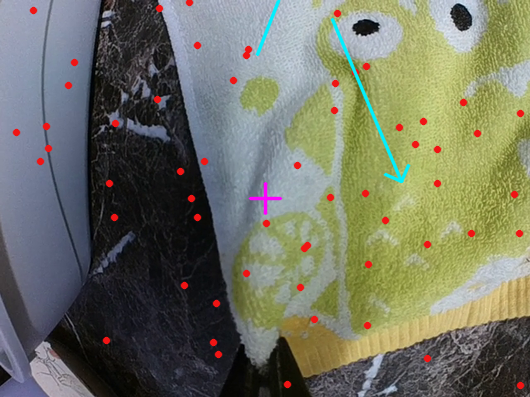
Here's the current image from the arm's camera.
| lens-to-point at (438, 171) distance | 8.1 cm |
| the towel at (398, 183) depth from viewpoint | 8.5 cm |
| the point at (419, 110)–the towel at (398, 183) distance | 2.5 cm |
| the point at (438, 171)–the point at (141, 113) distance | 12.0 cm |
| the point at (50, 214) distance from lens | 9.9 cm |
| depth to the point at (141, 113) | 11.5 cm |
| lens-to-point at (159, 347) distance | 15.6 cm |
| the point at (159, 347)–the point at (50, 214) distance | 10.7 cm |
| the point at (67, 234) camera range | 11.3 cm |
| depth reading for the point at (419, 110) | 7.8 cm |
